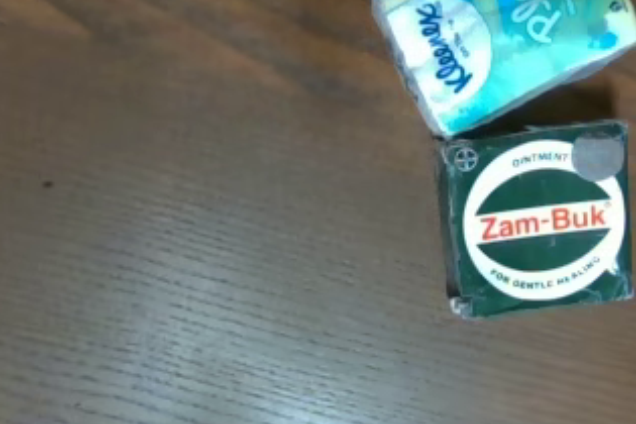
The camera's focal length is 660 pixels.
1. Tell me if the green Zam-Buk box @ <534, 196> is wider than 3 cm. (yes/no)
yes
2. What is the true 3D distance from the teal tissue pack @ <507, 17> to the green Zam-Buk box @ <534, 196> in centimeters?
5.9 cm
3. If I'm looking through this camera, how far away is the teal tissue pack @ <507, 17> in centimeters?
20.2 cm
